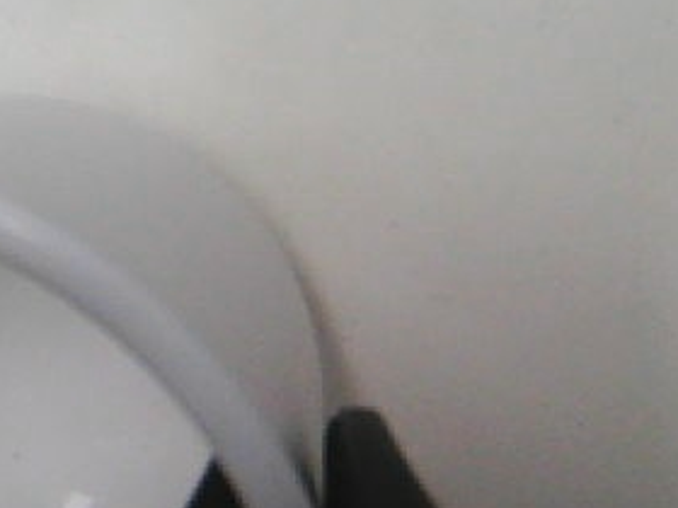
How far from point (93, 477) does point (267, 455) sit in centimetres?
9.2

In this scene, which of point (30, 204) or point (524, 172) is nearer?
point (30, 204)

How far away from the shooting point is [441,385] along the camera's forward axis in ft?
0.65

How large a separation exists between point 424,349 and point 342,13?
0.186 feet

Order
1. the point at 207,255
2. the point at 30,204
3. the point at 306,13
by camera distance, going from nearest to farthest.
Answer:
the point at 30,204 → the point at 207,255 → the point at 306,13

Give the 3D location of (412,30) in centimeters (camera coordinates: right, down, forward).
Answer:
(1.2, -3.7, 19.5)

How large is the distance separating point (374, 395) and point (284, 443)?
93 millimetres

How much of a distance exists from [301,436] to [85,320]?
8.0 centimetres

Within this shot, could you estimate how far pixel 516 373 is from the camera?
19.9cm

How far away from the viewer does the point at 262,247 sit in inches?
7.42

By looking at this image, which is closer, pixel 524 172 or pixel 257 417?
pixel 257 417

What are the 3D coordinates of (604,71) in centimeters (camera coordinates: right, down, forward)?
(4.4, -3.1, 20.0)

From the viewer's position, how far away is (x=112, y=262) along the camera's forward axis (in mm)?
88

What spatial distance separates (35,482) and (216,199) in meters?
0.05

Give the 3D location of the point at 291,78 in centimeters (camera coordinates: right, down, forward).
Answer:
(-0.8, -2.8, 19.2)

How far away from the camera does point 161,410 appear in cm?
17.9

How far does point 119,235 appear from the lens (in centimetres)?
15.0

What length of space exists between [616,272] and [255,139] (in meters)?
0.06

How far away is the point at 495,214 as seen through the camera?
19.8cm

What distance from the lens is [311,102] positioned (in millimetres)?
192

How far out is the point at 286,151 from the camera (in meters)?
0.19

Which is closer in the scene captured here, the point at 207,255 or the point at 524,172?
the point at 207,255

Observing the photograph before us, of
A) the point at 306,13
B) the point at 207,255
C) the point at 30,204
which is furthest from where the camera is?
the point at 306,13
